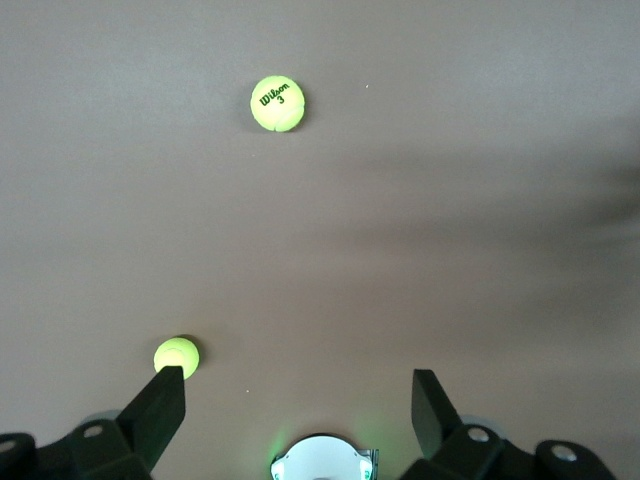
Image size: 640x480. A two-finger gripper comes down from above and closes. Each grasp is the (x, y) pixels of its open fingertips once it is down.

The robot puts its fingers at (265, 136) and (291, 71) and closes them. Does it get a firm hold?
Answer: Yes

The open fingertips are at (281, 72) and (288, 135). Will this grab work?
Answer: Yes

